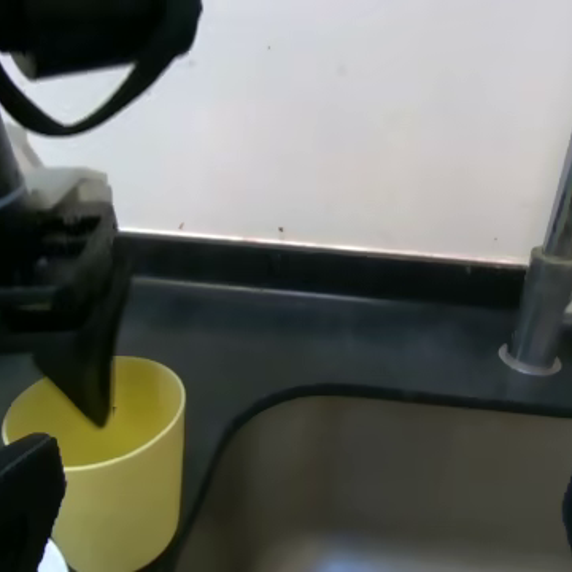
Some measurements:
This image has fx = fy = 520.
> Would the yellow plastic cup seen at 116,521 have to move leftward in the picture to reach its centre?
no
> If image x increased to the left instead, would the x of the yellow plastic cup seen at 116,521 minus the x of the faucet seen at 561,304 be negative or positive?
positive
> If you index the photo as a matrix with rows counted from the top, does the faucet seen at 561,304 sit in a later row than the yellow plastic cup seen at 116,521?
no
> From the camera's point of view, which way should the gripper move to reach the faucet seen at 561,304, left or right?
right
